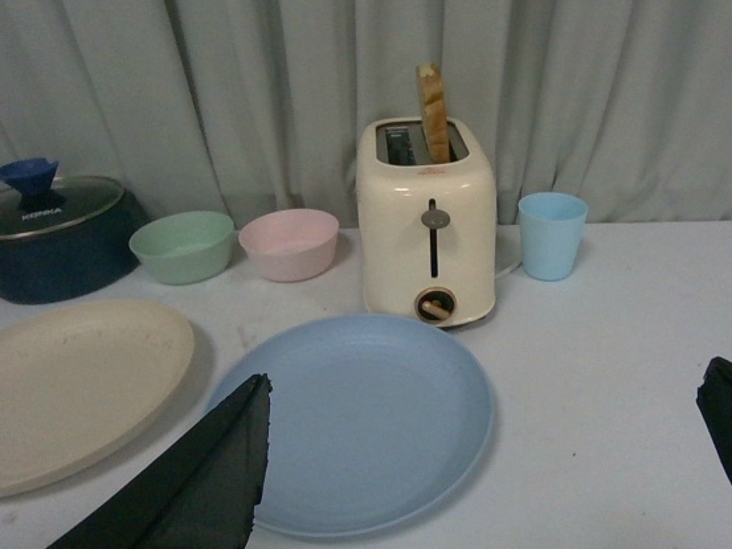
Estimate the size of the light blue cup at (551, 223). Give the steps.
True size ~ 10.4 cm
Opposite edges: (544, 281), (555, 193)
Size in pixels = sqrt((555 - 544)**2 + (281 - 193)**2) = 89 px
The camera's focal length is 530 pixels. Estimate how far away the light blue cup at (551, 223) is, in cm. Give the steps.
Distance = focal length * true size / size in pixels = 530 * 10.4 / 89 = 61.9 cm
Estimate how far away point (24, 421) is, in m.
0.43
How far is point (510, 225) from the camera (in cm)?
72.3
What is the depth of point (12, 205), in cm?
59.1
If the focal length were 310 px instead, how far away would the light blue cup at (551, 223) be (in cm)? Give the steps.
Distance = focal length * true size / size in pixels = 310 * 10.4 / 89 = 36.2 cm
